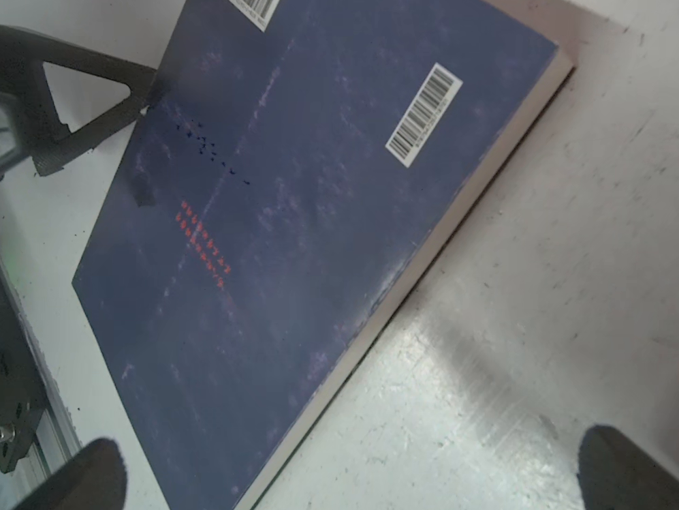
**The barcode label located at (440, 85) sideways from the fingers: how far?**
0.034 m to the right

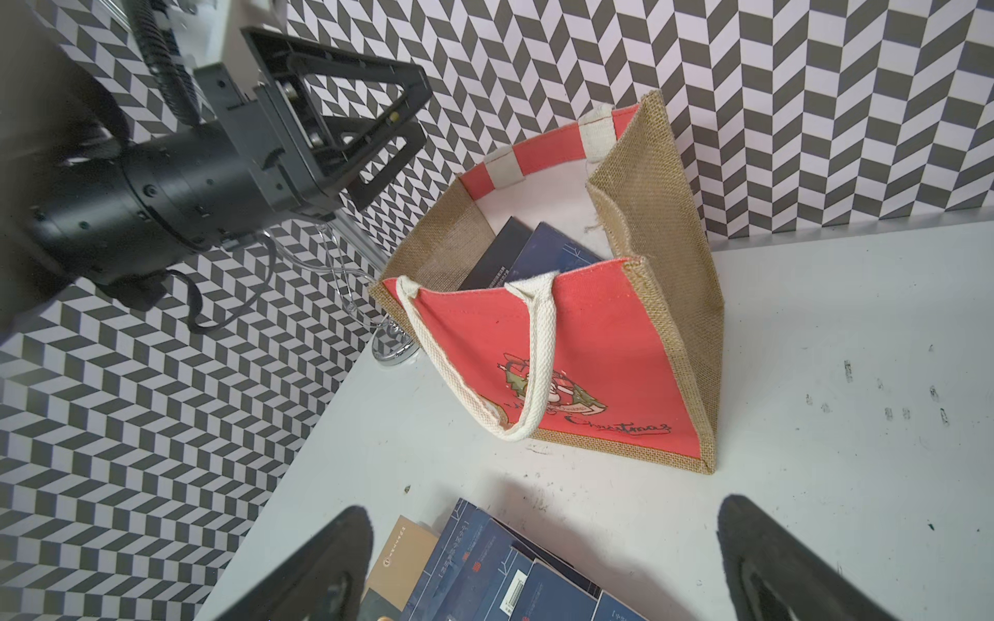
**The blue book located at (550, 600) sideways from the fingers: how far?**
0.028 m to the right

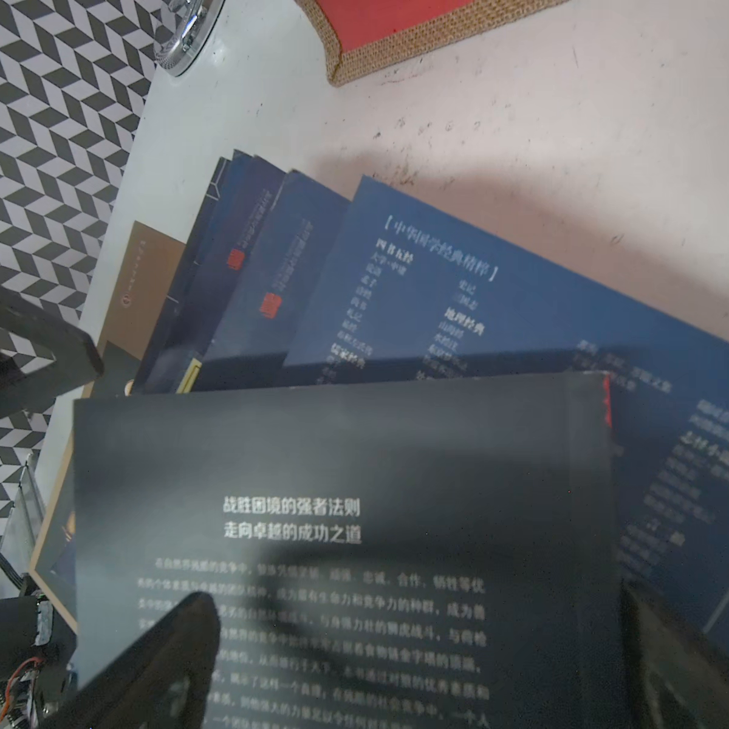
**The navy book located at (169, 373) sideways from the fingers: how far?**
0.088 m to the left

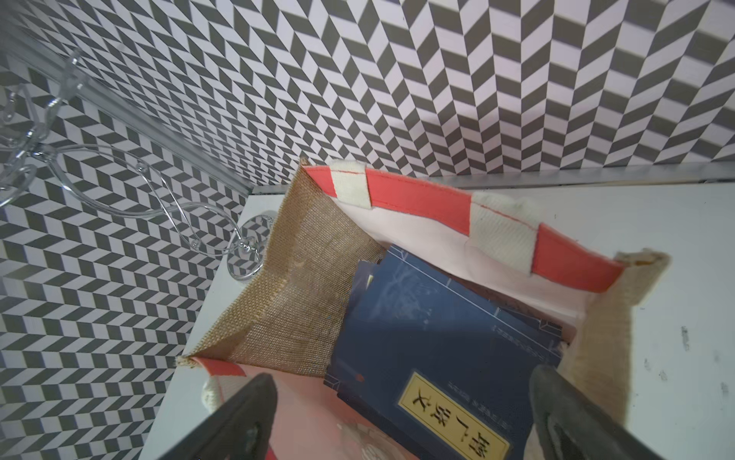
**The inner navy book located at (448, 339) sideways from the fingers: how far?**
0.058 m to the right

